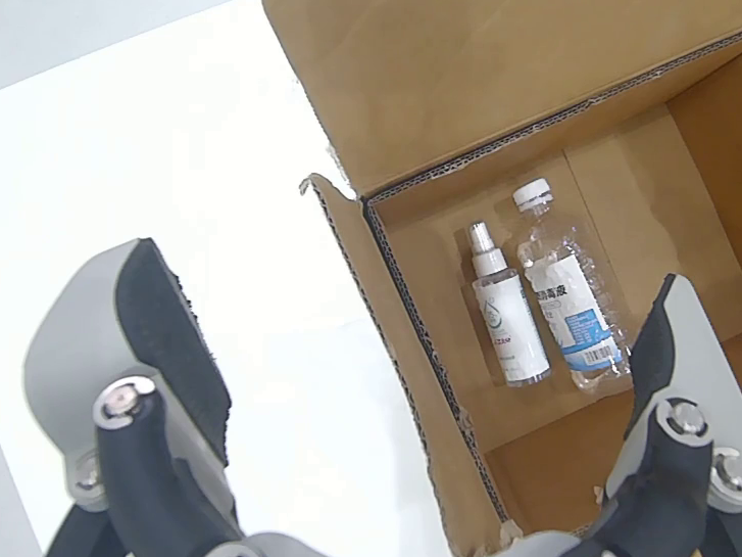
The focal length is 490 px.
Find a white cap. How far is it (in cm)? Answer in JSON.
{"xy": [536, 193], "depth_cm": 40.2}
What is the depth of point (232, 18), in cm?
43.9
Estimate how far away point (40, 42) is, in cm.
105.1
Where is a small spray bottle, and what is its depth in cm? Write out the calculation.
Location: (508, 317)
Edge pixels: (475, 222), (531, 384)
Size in the image = √((531 - 475)² + (384 - 222)²) = 171 px
Physical size ≈ 14.1 cm
Distance = focal length · physical size / size in the image = 490 · 14.1 / 171 = 40.4 cm
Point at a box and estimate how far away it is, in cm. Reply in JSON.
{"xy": [612, 32], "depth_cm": 25.4}
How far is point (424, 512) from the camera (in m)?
0.437
